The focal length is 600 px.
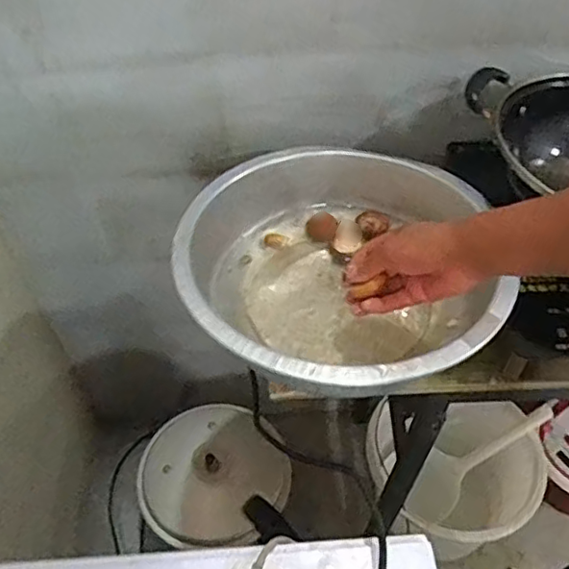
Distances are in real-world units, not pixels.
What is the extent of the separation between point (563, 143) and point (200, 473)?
873 millimetres

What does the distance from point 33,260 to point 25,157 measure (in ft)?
0.791

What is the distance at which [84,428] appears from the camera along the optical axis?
140.9cm

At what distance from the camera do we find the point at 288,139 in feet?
2.960

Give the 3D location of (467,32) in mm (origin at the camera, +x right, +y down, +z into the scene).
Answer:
(243, -335, 792)

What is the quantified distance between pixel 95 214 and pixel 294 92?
39.3cm

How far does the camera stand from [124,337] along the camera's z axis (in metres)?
1.263

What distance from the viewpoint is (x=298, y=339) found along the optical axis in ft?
2.412

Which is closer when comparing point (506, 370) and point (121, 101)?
point (506, 370)

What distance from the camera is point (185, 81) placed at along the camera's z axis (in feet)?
2.712

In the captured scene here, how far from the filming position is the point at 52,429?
4.424ft

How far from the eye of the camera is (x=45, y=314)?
118.0cm

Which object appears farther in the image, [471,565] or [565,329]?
[471,565]

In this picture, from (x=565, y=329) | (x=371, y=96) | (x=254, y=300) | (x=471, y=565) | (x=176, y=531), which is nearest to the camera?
(x=565, y=329)

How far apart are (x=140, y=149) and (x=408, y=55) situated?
40.7cm

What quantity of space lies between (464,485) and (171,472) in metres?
0.624

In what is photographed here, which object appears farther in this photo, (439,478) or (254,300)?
(439,478)

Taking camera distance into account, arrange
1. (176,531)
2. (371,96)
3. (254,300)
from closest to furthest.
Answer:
(254,300) → (371,96) → (176,531)

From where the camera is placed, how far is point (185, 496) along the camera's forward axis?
1.165 meters

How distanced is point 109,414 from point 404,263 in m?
1.066

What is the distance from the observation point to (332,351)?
722mm

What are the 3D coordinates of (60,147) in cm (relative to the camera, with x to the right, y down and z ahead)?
(-33.2, -20.2, 88.1)

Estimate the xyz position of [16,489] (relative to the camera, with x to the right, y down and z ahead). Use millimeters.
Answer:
(-577, 442, 1284)
